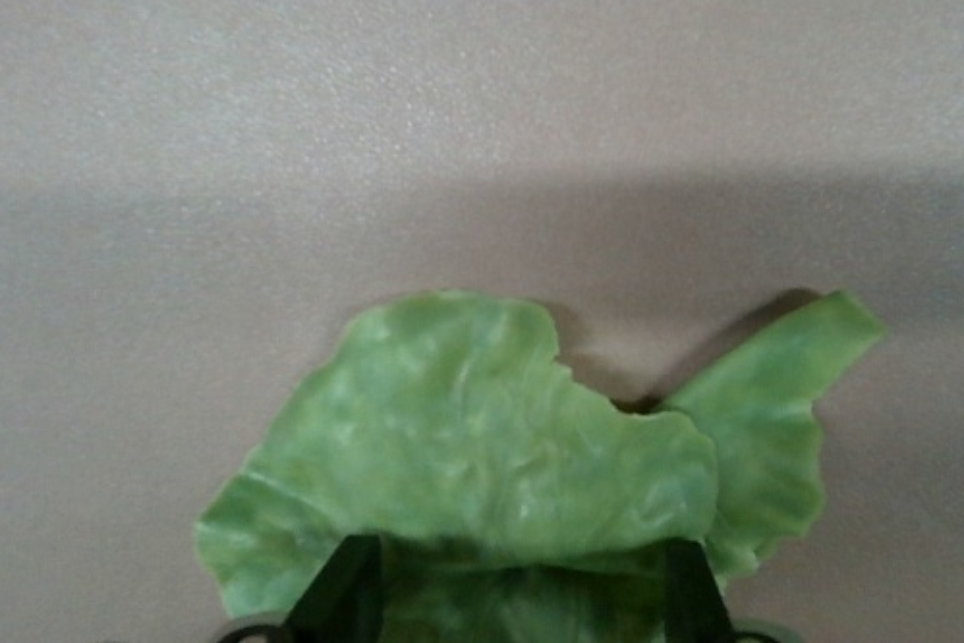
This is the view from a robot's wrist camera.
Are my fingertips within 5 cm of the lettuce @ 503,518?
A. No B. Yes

B

